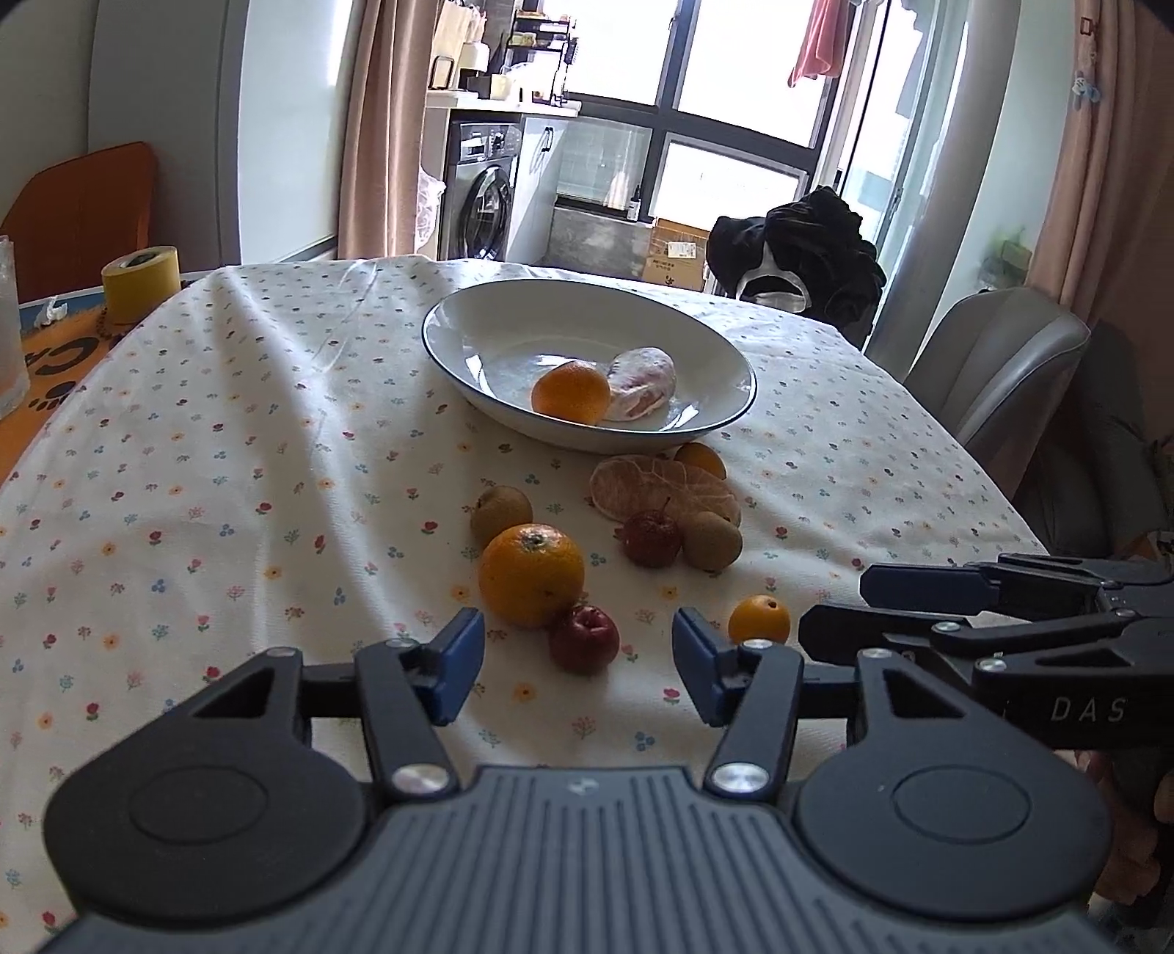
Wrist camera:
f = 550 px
Would the yellow tape roll sit on the left once the photo is rotated through 180 degrees?
no
Suppose the small orange near (760,621) and the yellow tape roll switched positions. On which side of the yellow tape roll would the small orange near (760,621) then be, right or left?
left
